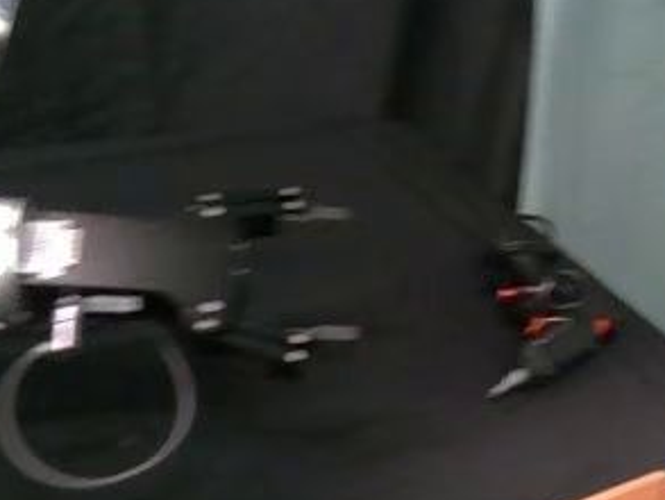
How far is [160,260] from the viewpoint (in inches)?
16.98

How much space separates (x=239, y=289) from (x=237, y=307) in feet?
0.036

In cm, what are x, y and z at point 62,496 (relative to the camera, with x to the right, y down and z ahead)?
(-13.3, 12.3, 45.8)

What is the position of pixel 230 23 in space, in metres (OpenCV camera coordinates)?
(-0.096, -0.220, 0.934)

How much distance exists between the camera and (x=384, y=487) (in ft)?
1.524

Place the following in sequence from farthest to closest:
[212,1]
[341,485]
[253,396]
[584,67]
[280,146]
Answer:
[584,67]
[212,1]
[280,146]
[253,396]
[341,485]

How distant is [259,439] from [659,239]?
0.659m

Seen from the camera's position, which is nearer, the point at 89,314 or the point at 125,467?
the point at 89,314

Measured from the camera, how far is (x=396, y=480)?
0.470m

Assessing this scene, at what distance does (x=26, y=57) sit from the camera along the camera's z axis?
2.922 ft

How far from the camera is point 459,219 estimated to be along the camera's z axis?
73.6 centimetres

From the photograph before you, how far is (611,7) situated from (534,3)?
0.100 metres

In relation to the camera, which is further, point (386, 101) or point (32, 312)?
point (386, 101)

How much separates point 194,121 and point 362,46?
0.636 feet

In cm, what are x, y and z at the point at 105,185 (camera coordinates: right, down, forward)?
(-17.9, -5.0, 76.5)

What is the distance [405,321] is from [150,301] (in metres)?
0.223

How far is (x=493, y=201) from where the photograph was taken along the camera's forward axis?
0.769 meters

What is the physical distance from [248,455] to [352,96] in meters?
0.596

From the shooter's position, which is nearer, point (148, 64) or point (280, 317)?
point (280, 317)

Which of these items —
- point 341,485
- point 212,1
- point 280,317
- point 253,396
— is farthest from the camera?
point 212,1

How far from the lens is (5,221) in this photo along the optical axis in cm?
41.3

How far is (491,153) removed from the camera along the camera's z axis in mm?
1143

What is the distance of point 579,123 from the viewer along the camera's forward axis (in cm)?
111.0
